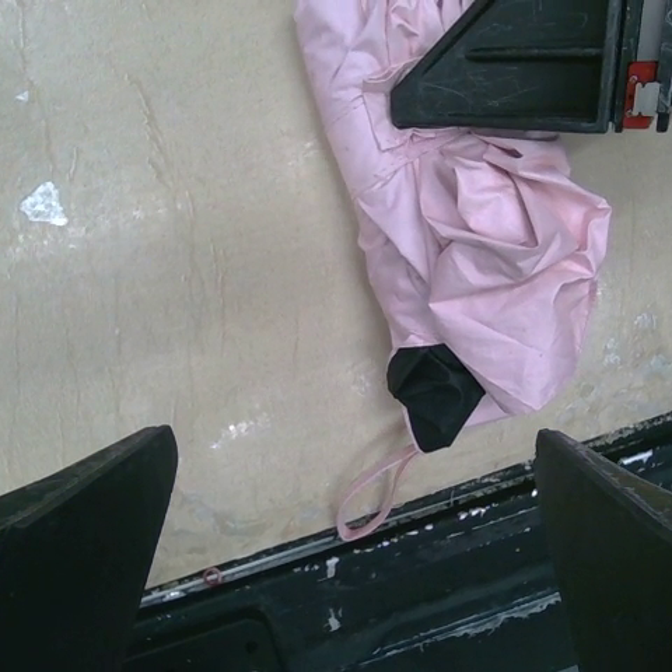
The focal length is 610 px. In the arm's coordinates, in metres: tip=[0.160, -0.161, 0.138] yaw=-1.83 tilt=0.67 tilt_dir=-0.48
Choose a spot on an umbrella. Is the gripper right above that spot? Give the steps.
Umbrella: at (480, 224)
Spot straight below the gripper: (315, 339)
Offset right in the image: about 0.054 m
Offset up in the image: about 0.053 m
Image right, in the arm's axes = (cos(yaw), sin(yaw)) = (cos(-1.83), sin(-1.83)) = (-0.256, -0.967)
Image up, in the arm's axes = (-sin(yaw), cos(yaw)) = (0.967, -0.256)
Move = offset right * image right + offset up * image up = 0.054 * (-0.256, -0.967) + 0.053 * (0.967, -0.256) = (0.037, -0.066) m
Target = tip + move = (0.160, -0.161) + (0.037, -0.066) = (0.197, -0.227) m
Length of the move = sqrt(0.037^2 + (-0.066)^2) = 0.076 m
Lined up (within 0.02 m)? 0.076 >= 0.02, so no
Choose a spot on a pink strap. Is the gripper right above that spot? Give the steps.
Pink strap: at (398, 461)
Spot straight below the gripper: (315, 339)
Offset right in the image: about 0.040 m
Offset up in the image: about -0.062 m
Image right, in the arm's axes = (cos(yaw), sin(yaw)) = (cos(-1.83), sin(-1.83)) = (-0.256, -0.967)
Image up, in the arm's axes = (-sin(yaw), cos(yaw)) = (0.967, -0.256)
Move = offset right * image right + offset up * image up = 0.040 * (-0.256, -0.967) + (-0.062) * (0.967, -0.256) = (-0.070, -0.023) m
Target = tip + move = (0.160, -0.161) + (-0.070, -0.023) = (0.090, -0.184) m
Length of the move = sqrt((-0.070)^2 + (-0.023)^2) = 0.074 m
Lined up (within 0.02 m)? 0.074 >= 0.02, so no
